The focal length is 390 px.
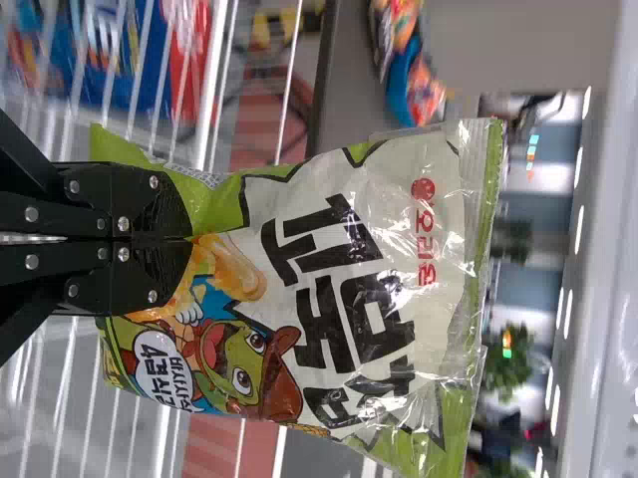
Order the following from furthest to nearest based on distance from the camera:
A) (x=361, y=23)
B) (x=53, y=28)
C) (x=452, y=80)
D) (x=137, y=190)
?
(x=452, y=80)
(x=361, y=23)
(x=53, y=28)
(x=137, y=190)

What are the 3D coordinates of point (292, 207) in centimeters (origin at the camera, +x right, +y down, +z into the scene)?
(-1.2, -1.1, 15.4)

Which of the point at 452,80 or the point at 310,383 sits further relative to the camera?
the point at 452,80

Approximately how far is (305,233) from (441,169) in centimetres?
5.7

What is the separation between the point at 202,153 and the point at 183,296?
0.278m

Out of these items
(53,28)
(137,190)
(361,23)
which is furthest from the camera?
(361,23)

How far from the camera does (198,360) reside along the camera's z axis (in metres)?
0.162

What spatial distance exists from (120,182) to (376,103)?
1236 mm

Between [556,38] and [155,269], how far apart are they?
1797 mm

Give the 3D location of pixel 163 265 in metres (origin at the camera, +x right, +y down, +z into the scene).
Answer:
(-0.060, 0.011, 0.147)

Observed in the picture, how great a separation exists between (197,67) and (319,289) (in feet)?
1.124

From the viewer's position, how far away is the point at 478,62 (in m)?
1.663

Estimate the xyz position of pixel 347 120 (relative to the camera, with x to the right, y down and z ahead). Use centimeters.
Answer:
(6.8, -32.8, 110.8)

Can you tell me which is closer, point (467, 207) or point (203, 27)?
point (467, 207)

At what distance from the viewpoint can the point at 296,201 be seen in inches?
6.10

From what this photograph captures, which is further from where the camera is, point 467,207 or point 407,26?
point 407,26

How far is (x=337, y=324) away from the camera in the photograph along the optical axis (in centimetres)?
14.4

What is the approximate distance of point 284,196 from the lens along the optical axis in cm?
15.9

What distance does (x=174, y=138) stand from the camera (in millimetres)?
401

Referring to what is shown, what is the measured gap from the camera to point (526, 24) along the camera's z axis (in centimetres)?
143.6

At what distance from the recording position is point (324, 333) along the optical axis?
0.145 meters

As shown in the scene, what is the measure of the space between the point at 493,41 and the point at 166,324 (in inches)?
69.27

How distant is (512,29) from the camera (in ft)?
4.826
